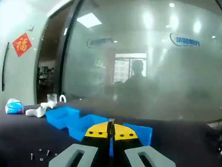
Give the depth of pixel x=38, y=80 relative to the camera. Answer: It's about 123.6 cm away.
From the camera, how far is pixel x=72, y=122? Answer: I'd estimate 30.9 cm.
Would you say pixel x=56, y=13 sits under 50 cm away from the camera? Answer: no
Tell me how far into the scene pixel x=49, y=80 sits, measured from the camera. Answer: 115.7 cm from the camera.
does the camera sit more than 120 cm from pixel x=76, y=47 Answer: no
